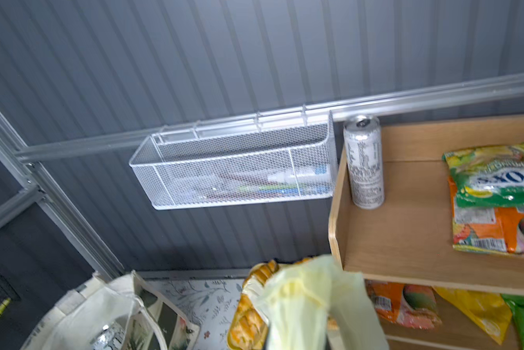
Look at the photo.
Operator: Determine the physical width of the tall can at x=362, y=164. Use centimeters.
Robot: 5.4 centimeters.
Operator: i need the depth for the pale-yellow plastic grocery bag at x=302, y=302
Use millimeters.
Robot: 81 millimeters.
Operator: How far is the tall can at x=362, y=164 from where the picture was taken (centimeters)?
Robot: 40.8 centimeters.
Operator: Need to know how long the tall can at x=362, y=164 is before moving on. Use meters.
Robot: 0.151 meters.
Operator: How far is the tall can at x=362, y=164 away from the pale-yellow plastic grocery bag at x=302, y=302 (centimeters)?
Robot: 34.3 centimeters.
